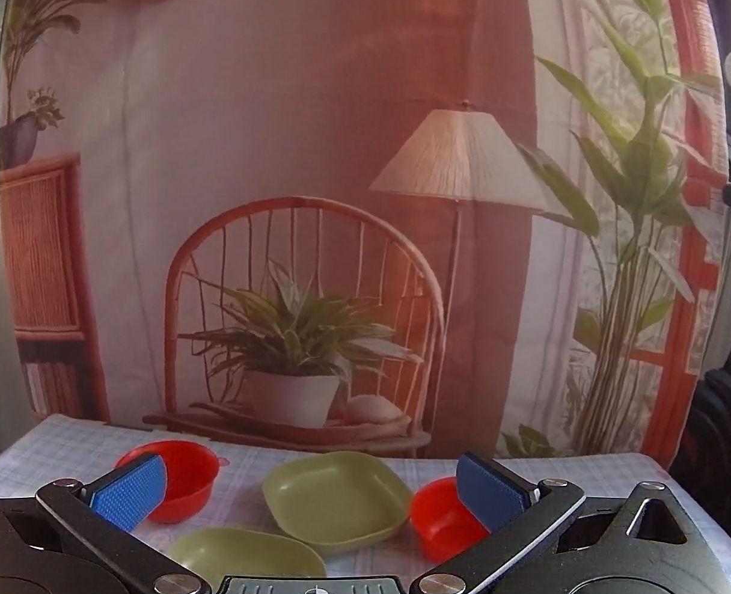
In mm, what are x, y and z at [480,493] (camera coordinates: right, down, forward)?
(33, 53, 113)

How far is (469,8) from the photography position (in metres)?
0.525

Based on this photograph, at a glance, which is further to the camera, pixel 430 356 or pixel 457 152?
pixel 430 356

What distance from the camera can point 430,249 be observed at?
609 millimetres

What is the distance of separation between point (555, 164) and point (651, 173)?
17.5 centimetres

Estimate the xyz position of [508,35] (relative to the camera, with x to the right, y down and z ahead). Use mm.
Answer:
(210, -369, 534)

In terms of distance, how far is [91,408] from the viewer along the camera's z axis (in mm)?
661

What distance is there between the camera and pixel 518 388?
66.6 centimetres

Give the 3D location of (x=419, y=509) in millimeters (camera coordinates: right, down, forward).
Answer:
(56, 203, 401)

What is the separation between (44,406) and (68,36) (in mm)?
665

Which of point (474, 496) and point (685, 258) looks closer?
point (474, 496)

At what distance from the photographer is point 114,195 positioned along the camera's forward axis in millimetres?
585

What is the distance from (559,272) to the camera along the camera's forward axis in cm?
61.7

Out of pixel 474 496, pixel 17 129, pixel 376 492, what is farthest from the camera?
pixel 17 129

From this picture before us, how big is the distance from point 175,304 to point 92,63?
16.36 inches

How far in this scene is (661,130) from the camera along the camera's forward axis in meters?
0.556

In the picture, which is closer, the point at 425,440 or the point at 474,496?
the point at 474,496

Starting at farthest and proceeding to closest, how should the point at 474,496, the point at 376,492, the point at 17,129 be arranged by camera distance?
the point at 17,129, the point at 376,492, the point at 474,496

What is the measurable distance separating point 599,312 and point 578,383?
4.70 inches

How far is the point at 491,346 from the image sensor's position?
2.132 ft

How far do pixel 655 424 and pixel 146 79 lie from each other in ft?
3.259

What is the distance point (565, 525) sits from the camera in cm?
7.3

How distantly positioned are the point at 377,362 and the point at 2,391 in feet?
4.125
